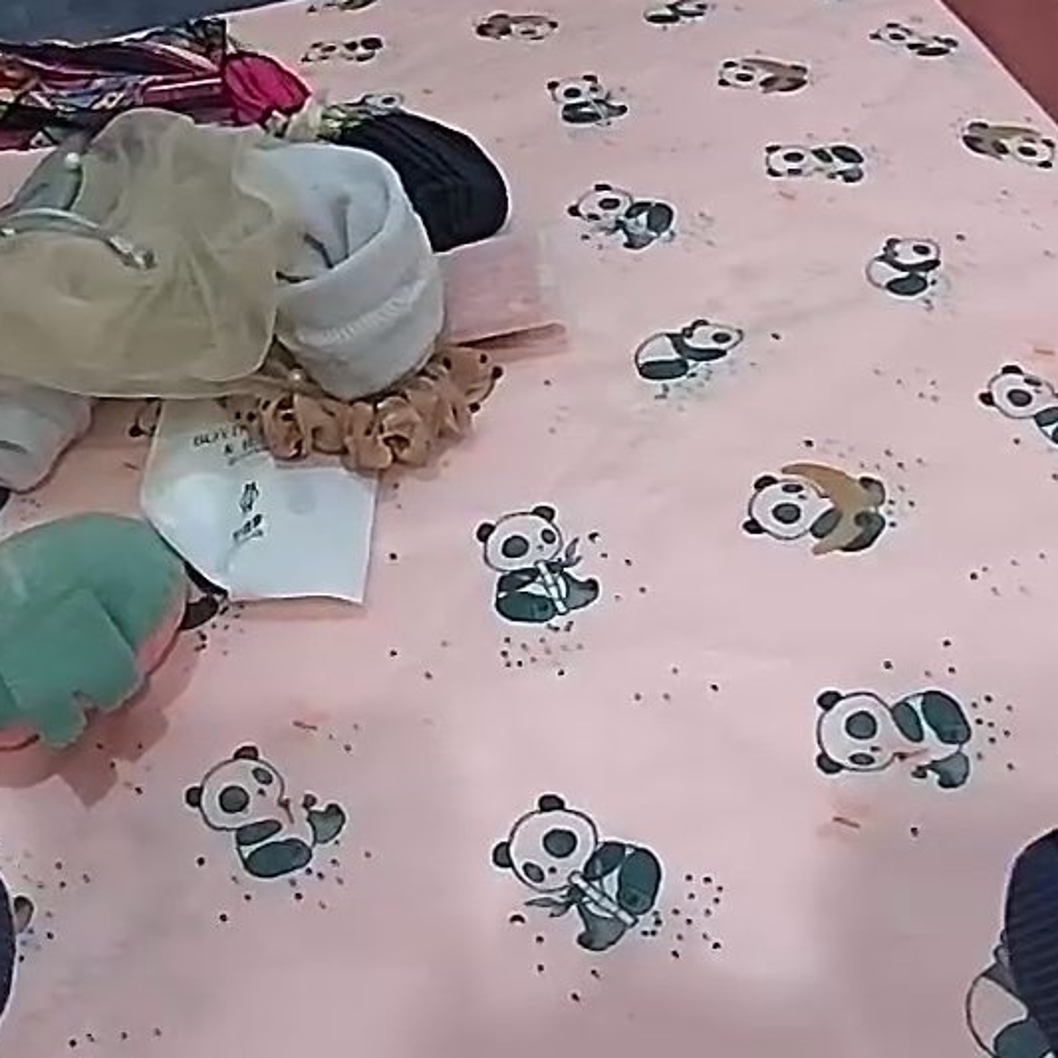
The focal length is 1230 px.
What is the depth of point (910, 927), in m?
0.22
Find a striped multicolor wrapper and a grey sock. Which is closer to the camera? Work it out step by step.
Striped multicolor wrapper: pixel (82, 76), depth ~ 38.3 cm
Grey sock: pixel (370, 284), depth ~ 30.4 cm
Comparison: 30.4 < 38.3
Answer: grey sock
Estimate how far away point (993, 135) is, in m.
0.41
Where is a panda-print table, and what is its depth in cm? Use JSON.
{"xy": [697, 592], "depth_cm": 29.0}
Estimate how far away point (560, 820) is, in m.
0.25
